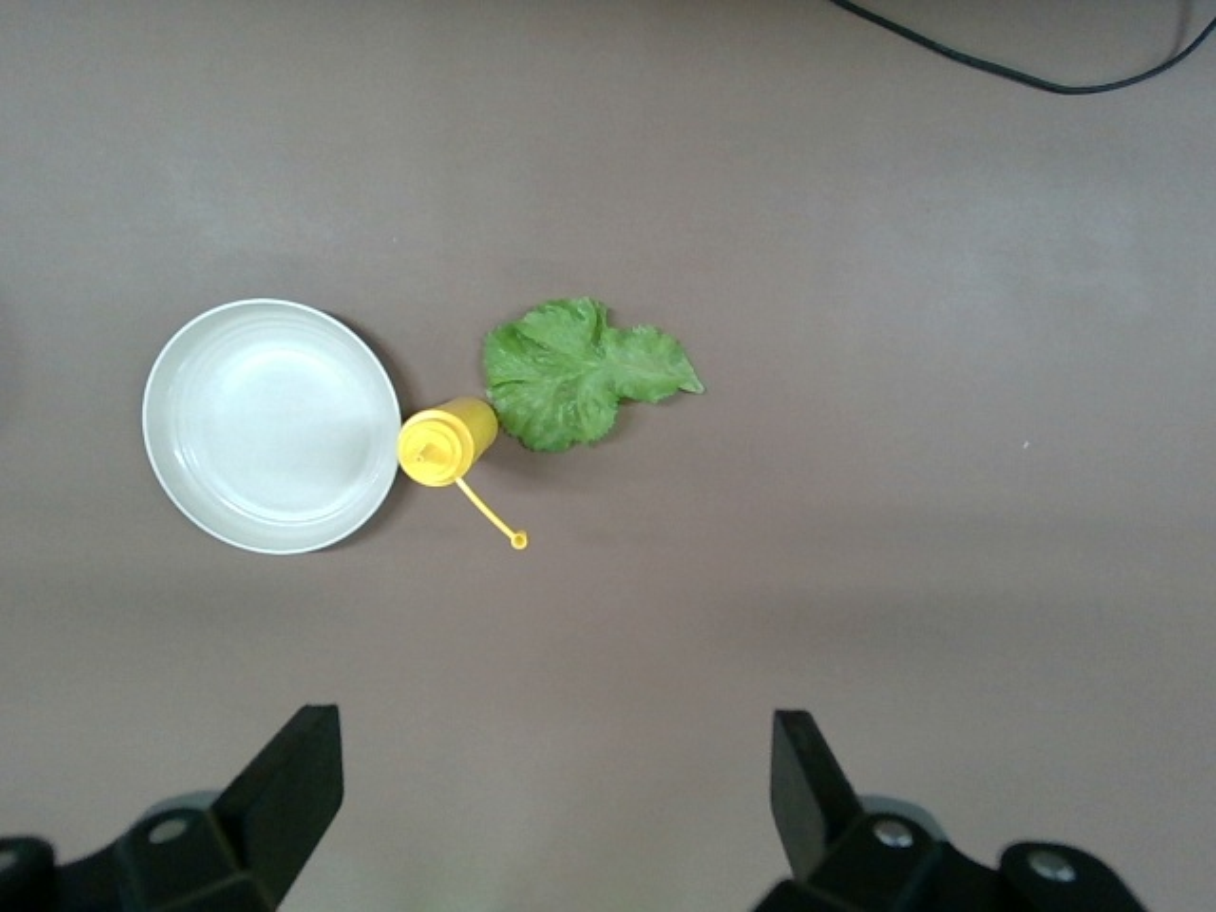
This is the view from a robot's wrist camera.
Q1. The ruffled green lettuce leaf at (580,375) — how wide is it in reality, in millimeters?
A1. Approx. 144 mm

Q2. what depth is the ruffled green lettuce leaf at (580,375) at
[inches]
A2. Approx. 22.6 in

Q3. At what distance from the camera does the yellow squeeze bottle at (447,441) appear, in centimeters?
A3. Approx. 44.4 cm

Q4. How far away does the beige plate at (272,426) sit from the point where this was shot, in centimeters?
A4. Approx. 58.5 cm

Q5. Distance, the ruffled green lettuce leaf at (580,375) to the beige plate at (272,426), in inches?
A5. Approx. 9.8 in

